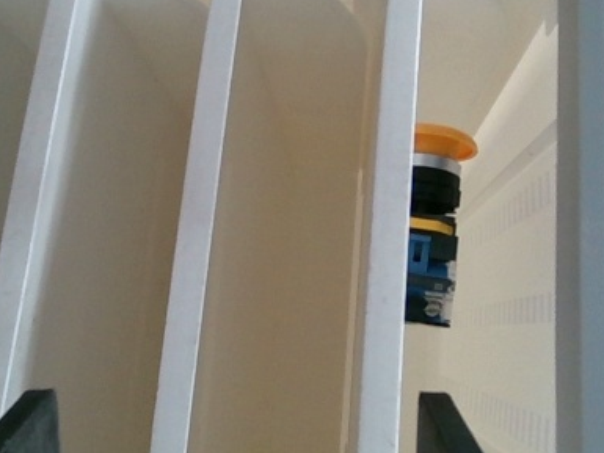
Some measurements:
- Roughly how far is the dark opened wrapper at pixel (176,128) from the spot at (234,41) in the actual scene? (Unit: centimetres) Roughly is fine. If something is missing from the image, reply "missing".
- missing
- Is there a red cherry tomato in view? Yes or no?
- no
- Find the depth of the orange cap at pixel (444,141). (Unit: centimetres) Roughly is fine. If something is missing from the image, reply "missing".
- roughly 24 centimetres
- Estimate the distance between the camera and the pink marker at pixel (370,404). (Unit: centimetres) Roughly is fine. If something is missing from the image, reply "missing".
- missing
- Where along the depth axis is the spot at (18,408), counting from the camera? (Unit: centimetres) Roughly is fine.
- roughly 14 centimetres
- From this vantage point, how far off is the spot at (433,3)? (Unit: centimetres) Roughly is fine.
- roughly 24 centimetres
